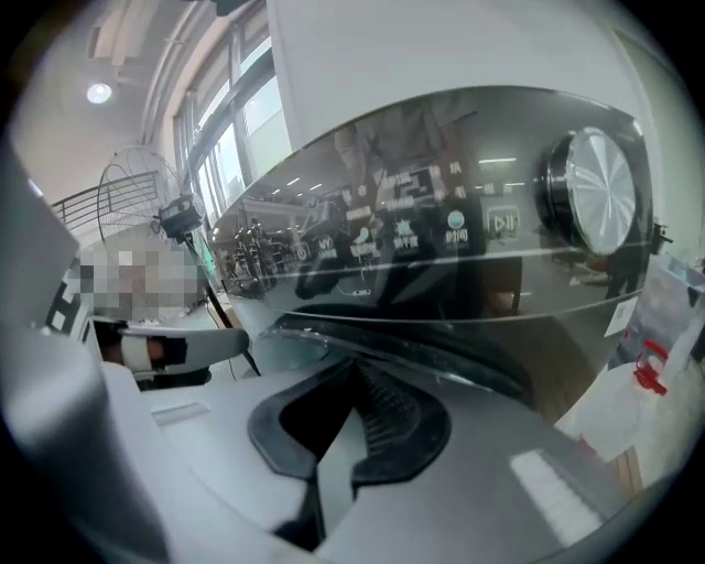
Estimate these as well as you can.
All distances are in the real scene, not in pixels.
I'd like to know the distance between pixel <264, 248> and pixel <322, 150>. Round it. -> roughly 0.10 m
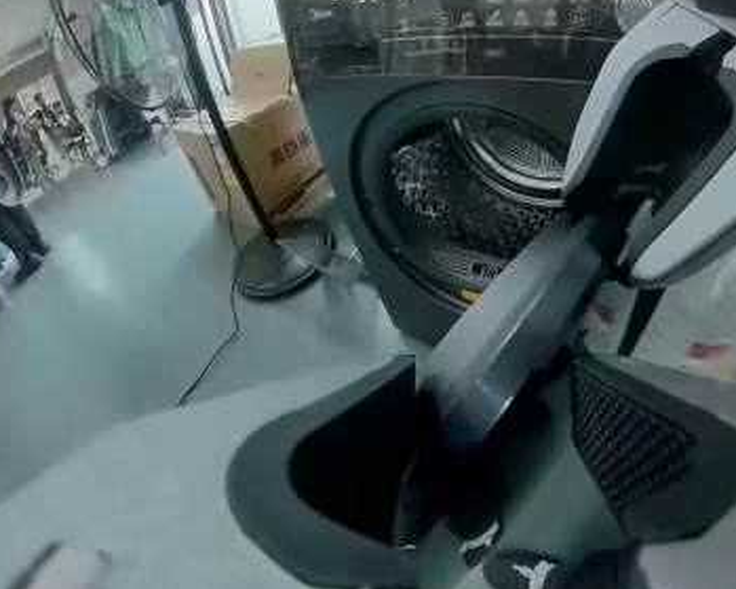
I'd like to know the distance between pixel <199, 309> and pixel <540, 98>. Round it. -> roughly 1.35 m
